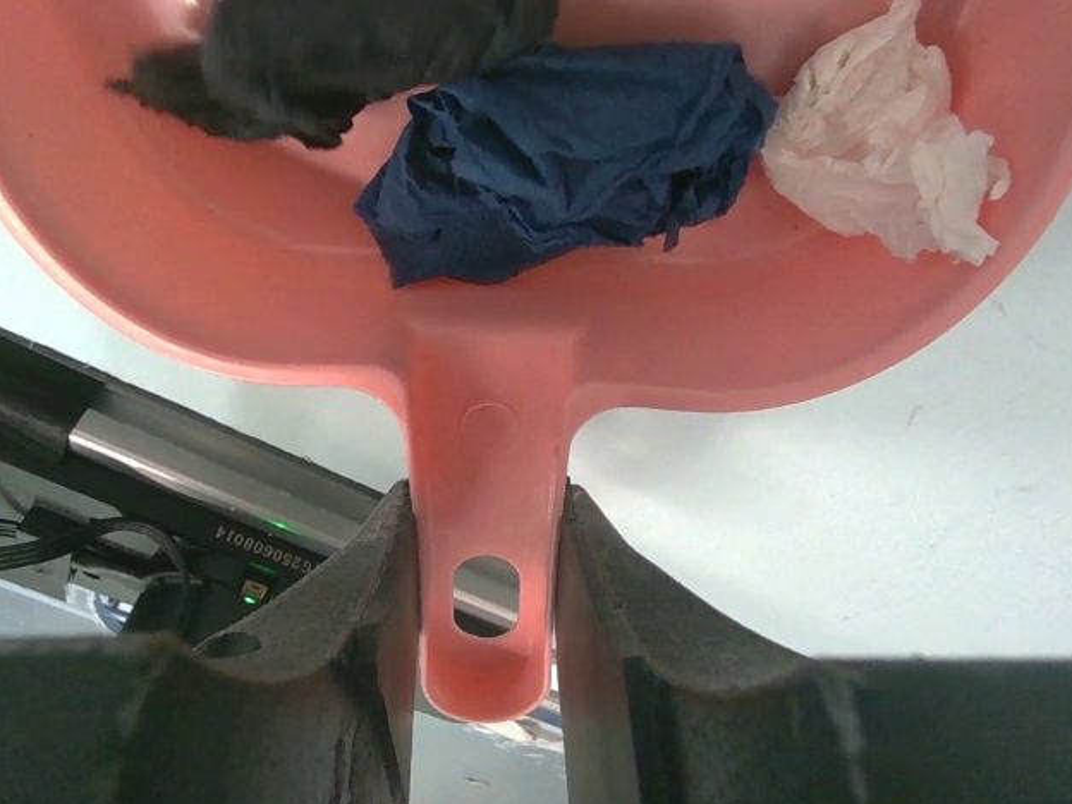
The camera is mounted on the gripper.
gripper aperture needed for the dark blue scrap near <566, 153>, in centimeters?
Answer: I'd put it at 2.9 cm.
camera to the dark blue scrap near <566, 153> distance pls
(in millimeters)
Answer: Maybe 105 mm.
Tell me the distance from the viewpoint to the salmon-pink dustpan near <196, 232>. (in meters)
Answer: Somewhere near 0.123 m.
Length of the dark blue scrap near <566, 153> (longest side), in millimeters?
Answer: Somewhere around 64 mm.
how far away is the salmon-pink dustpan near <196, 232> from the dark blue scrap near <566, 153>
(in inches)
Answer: About 2.5 in.
